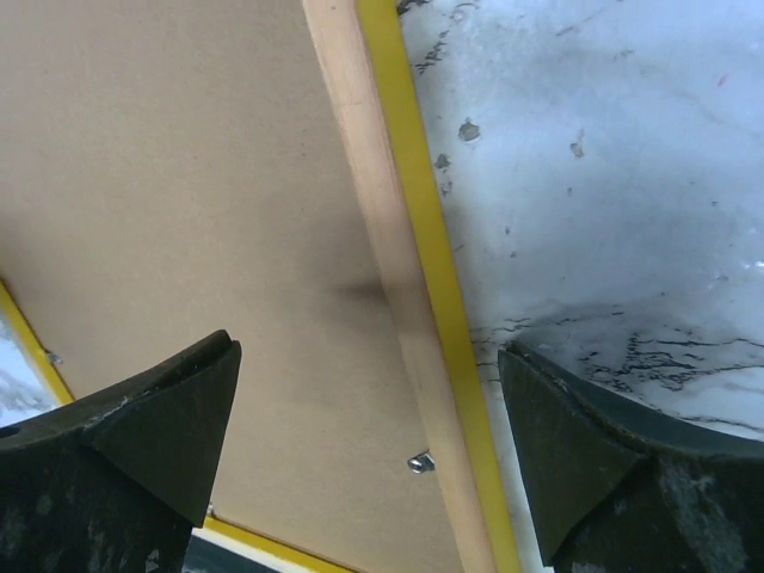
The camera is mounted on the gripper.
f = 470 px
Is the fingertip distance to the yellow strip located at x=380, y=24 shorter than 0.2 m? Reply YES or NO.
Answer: YES
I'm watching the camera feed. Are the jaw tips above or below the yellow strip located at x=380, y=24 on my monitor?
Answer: below
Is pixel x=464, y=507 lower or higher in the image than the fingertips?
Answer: lower
